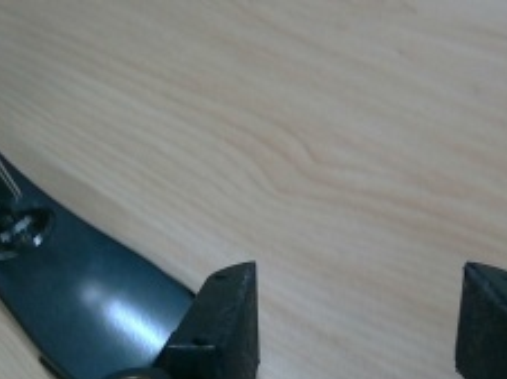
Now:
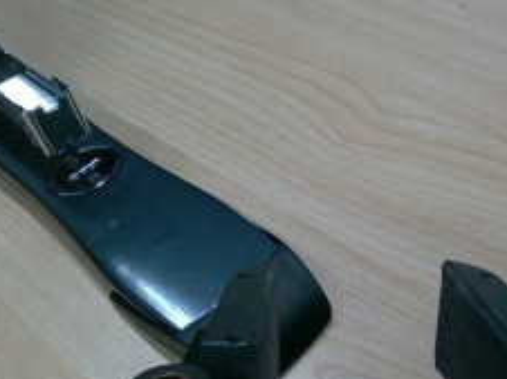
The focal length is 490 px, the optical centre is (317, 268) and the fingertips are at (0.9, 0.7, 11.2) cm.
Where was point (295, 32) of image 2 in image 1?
[237, 78]
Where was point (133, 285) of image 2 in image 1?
[61, 350]
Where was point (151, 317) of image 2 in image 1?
out of view
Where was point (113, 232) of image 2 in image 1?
[42, 295]
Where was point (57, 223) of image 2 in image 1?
out of view
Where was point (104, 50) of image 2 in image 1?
[49, 98]
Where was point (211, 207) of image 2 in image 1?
[141, 268]
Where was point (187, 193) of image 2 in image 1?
[117, 254]
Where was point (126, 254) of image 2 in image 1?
[56, 318]
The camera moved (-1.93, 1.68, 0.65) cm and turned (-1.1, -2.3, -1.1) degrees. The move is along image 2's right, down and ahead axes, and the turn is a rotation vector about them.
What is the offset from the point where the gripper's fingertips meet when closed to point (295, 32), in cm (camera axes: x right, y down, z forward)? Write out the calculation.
In image 1: (237, 78)
Lens distortion: small
Corrected for the turn = (237, 78) rotated by (1.1, 2.3, 1.1) degrees = (260, 67)
Shift in x = 260 - 295 = -35 px
Pixels from centre = 260 - 317 = -57 px
Depth = (focal length * move right - pixels from centre * move ahead) / shift = (490 * (-1.93) - (-57) * 0.65) / (-35) = (-945.7 - (-37.05)) / (-35) = -908.65 / (-35) = 26.0 cm
Right of the camera = (x - centre x) * depth / focal length = (295 - 317) * 26.0 / 490 = -1.2 cm
Down from the camera = (y - centre y) * depth / focal length = (32 - 268) * 26.0 / 490 = -12.5 cm
Offset = (right, down, depth) - fingertips = (-1.2, -12.5, 26.0) - (0.9, 0.7, 11.2) = (-2.1, -13.2, 14.8) cm
Would the fingertips close on that exact spot? no
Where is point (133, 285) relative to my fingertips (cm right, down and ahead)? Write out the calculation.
In image 1: (61, 350)
Lens distortion: small
Corrected for the turn = (61, 350) rotated by (1.1, 2.3, 1.1) degrees = (85, 334)
Shift in y = 334 - 285 = 49 px
Pixels from centre = 334 - 268 = 66 px
Depth = (focal length * move down - pixels from centre * move ahead) / shift = (490 * 1.68 - 66 * 0.65) / 49 = (823.2 - 42.9) / 49 = 780.3 / 49 = 15.9 cm
Right of the camera = (x - centre x) * depth / focal length = (133 - 317) * 15.9 / 490 = -6.0 cm
Down from the camera = (y - centre y) * depth / focal length = (285 - 268) * 15.9 / 490 = 0.6 cm
Offset = (right, down, depth) - fingertips = (-6.0, 0.6, 15.9) - (0.9, 0.7, 11.2) = (-6.9, -0.1, 4.7) cm
Would the fingertips close on that exact spot? no
